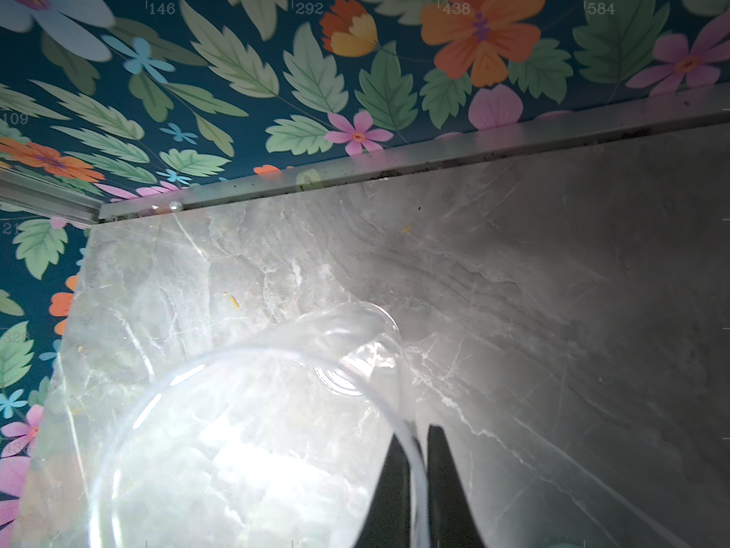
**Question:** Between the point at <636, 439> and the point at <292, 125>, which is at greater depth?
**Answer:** The point at <292, 125>

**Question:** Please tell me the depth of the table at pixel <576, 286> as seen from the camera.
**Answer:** About 7.3 inches

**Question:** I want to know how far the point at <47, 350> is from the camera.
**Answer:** About 20.8 inches

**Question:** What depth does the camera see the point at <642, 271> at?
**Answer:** About 6.6 inches

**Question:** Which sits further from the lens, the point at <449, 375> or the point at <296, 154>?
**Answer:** The point at <296, 154>

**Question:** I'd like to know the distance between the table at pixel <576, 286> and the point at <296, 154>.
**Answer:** About 11.1 inches

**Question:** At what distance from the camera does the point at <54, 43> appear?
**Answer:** About 9.9 inches

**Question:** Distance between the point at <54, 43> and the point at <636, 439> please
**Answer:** About 17.5 inches

